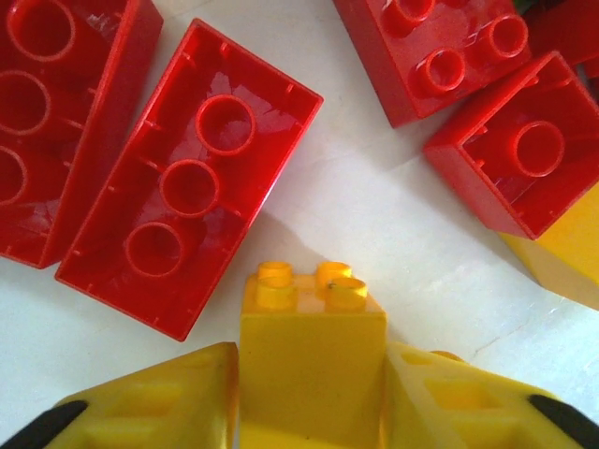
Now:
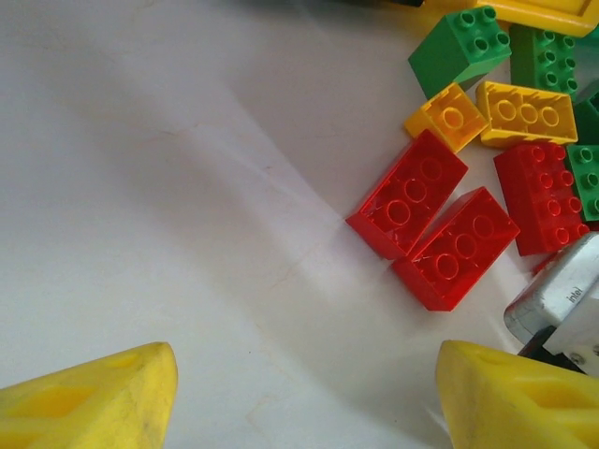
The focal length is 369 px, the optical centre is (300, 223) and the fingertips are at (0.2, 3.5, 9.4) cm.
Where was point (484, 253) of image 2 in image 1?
[245, 182]
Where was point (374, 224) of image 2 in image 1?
out of view
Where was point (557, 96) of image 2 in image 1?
out of view
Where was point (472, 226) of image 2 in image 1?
[194, 137]
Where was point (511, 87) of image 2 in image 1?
out of view
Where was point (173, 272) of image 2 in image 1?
out of view
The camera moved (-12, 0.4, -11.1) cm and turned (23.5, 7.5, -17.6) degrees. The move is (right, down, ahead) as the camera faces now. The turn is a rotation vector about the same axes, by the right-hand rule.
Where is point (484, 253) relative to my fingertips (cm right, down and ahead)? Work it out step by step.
In image 1: (245, 182)
Lens distortion: small
Without the rotation = (245, 182) rotated by (-23.5, -7.5, 17.6) degrees = (184, 312)
Shift in x = 184 - 484 = -300 px
Pixels from centre = 184 - 300 = -116 px
Depth = (focal length × move right - pixels from centre × move ahead) / shift = (369 × (-12) - (-116) × (-11.1)) / (-300) = (-4428 - 1287.6) / (-300) = -5715.6 / (-300) = 19.1 cm
Right of the camera = (x - centre x) × depth / focal length = (484 - 300) × 19.1 / 369 = 9.5 cm
Down from the camera = (y - centre y) × depth / focal length = (253 - 223) × 19.1 / 369 = 1.6 cm
Offset = (right, down, depth) - fingertips = (9.5, 1.6, 19.1) - (0.2, 3.5, 9.4) = (9.3, -1.9, 9.7) cm
Between the fingers? no
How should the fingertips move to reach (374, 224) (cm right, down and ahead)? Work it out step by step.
In image 1: out of view, so can't triangulate
Depth ≈ 17.5 cm
Right of the camera = (x - centre x) × depth / focal length = (374 - 300) × 17.5 / 369 = 3.5 cm
Down from the camera = (y - centre y) × depth / focal length = (224 - 223) × 17.5 / 369 = 0.0 cm
Offset = (right, down, depth) - fingertips = (3.5, 0.0, 17.5) - (0.2, 3.5, 9.4) = (3.3, -3.5, 8.1) cm
Between the fingers? no
